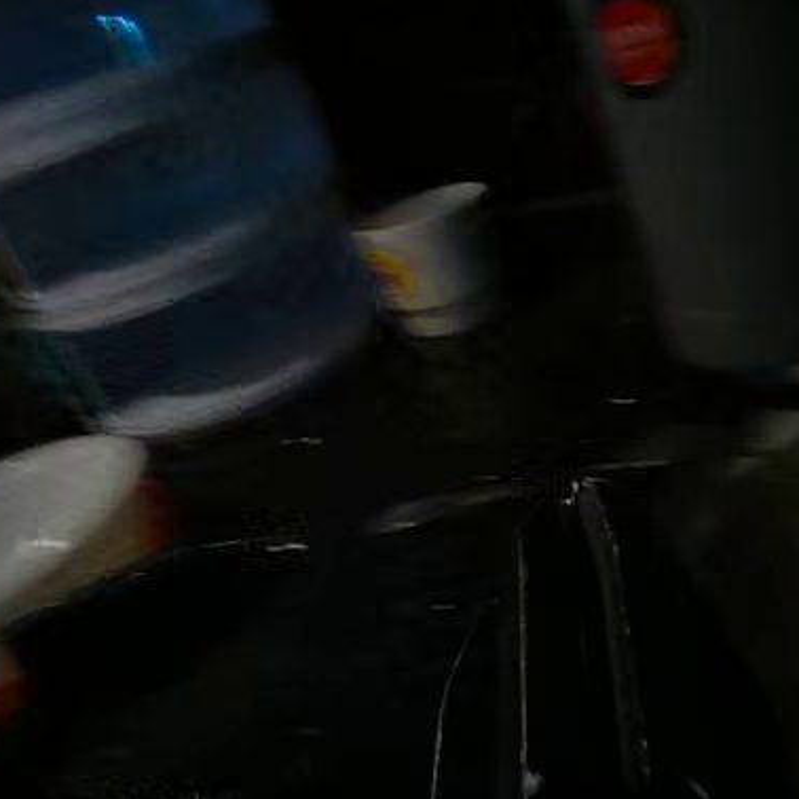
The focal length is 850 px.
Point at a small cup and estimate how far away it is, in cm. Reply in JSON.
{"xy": [428, 258], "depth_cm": 53.0}
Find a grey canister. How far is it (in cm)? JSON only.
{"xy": [745, 129], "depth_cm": 33.1}
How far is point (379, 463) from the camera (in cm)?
43.0
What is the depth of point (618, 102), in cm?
34.8
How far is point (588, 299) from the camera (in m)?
0.53
